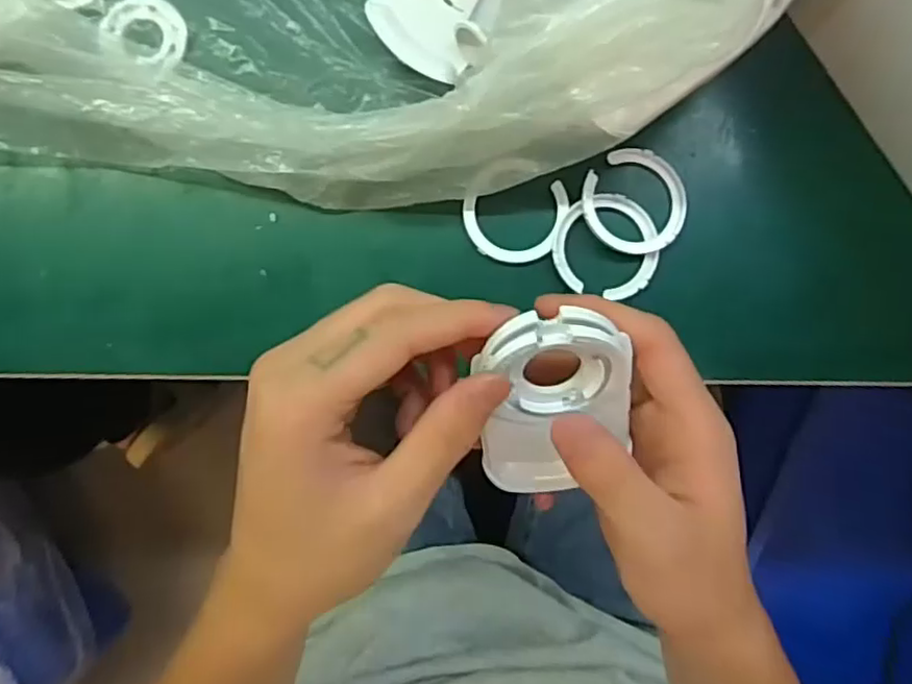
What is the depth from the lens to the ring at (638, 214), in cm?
32.4
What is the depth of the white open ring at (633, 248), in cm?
32.3
